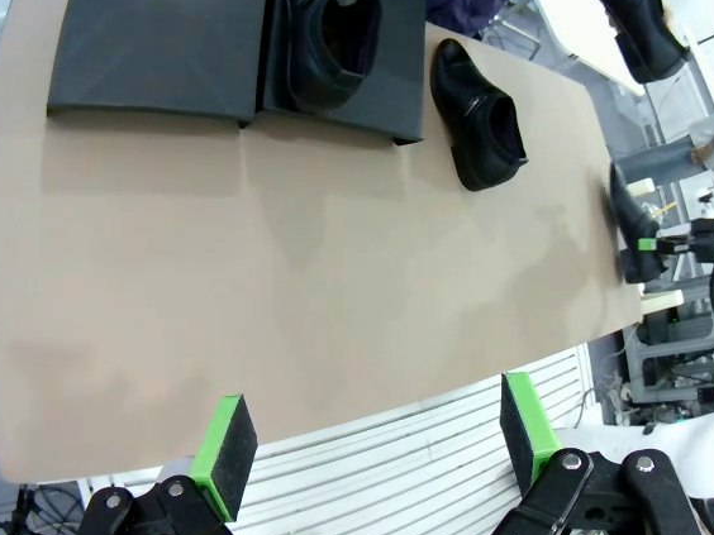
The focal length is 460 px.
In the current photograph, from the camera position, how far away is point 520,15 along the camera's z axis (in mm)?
2672

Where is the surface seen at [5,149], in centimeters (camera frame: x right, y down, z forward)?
(-35.8, -11.8, 35.7)

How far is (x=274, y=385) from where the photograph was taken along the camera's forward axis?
1.539ft

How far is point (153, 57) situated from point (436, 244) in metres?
0.427

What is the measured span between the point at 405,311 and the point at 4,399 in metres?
0.469

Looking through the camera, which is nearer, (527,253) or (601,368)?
(527,253)

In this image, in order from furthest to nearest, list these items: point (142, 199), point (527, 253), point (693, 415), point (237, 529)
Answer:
1. point (693, 415)
2. point (527, 253)
3. point (237, 529)
4. point (142, 199)

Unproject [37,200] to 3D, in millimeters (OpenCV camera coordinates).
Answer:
(-315, -65, 372)

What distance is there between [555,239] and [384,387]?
453mm

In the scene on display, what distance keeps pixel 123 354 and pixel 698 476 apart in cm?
88.2

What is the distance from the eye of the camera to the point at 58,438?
13.53 inches

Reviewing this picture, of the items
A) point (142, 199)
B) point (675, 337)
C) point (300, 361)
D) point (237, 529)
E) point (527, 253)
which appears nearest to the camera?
point (142, 199)

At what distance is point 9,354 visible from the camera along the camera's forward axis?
0.334 metres

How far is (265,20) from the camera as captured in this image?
0.455 meters

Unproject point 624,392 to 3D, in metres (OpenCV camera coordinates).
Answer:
(1.641, 0.776, 2.417)

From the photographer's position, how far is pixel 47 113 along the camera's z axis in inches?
15.07

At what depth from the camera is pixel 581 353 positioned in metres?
0.991

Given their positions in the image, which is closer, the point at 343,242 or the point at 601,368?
the point at 343,242

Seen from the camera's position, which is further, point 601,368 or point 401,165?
point 601,368

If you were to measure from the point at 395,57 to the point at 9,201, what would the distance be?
472 mm

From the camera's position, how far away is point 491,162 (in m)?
0.623

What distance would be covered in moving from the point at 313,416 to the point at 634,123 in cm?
409.2

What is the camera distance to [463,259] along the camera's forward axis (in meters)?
0.648
